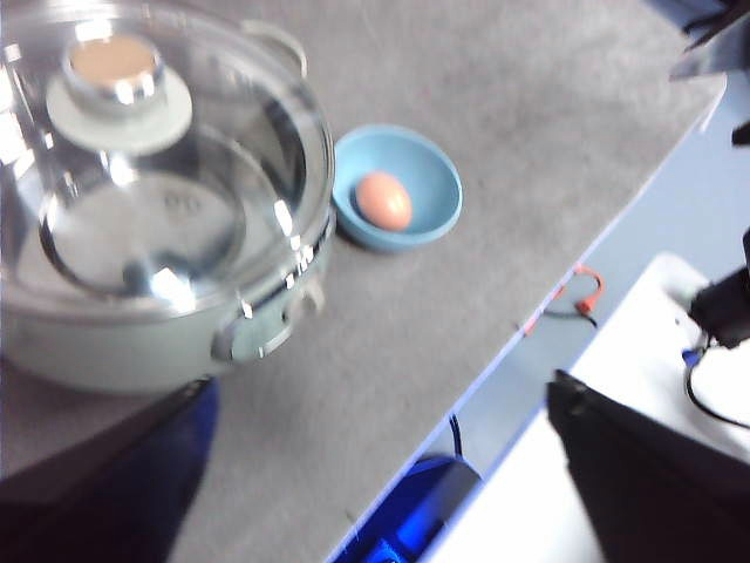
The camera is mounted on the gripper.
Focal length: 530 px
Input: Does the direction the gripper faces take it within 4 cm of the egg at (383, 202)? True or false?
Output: True.
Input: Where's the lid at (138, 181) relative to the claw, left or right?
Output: left
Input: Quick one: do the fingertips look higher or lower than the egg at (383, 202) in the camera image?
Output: Lower.
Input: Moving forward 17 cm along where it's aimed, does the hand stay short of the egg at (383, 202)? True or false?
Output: True.
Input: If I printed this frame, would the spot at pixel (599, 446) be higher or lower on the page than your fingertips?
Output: Lower.
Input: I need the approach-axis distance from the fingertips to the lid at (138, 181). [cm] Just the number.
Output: 26.3
